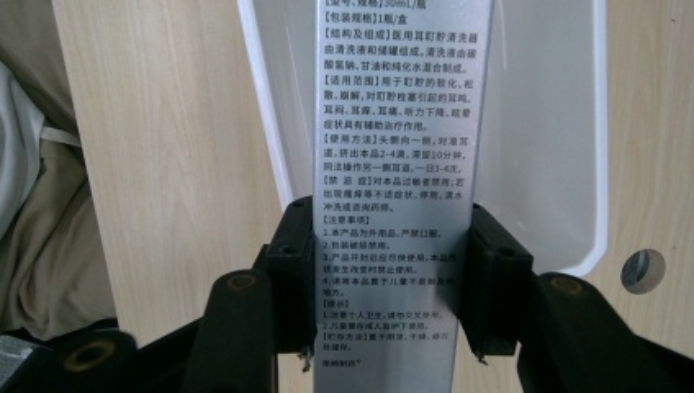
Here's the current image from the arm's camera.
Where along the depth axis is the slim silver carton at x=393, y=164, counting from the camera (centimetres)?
About 7.9 cm
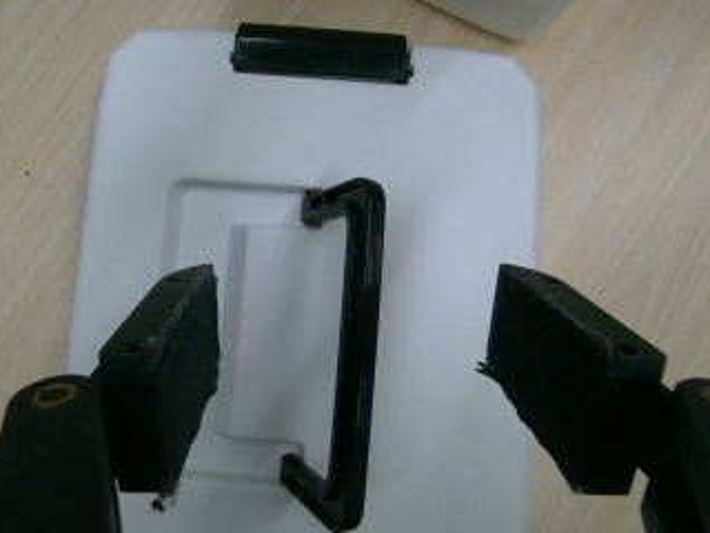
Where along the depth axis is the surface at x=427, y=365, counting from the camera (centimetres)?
About 18.4 cm
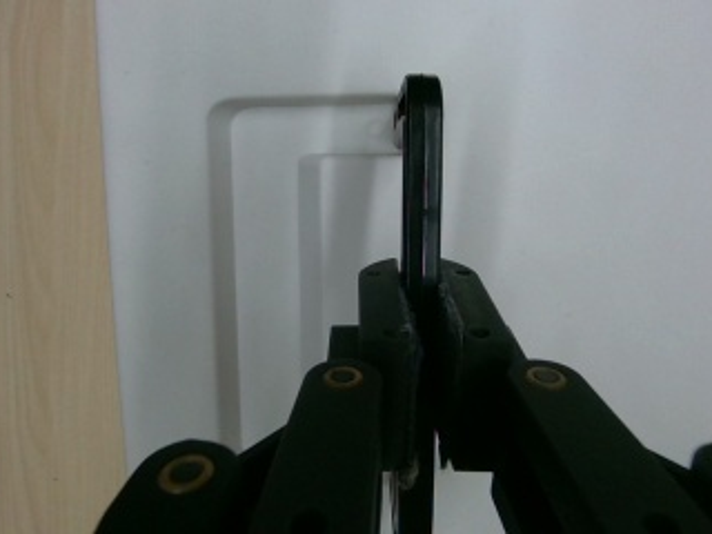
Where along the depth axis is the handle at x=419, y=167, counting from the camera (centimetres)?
About 9.3 cm
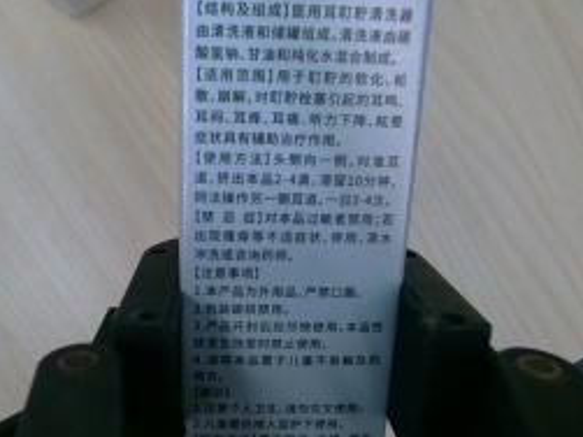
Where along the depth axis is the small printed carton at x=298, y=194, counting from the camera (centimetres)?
About 7.9 cm
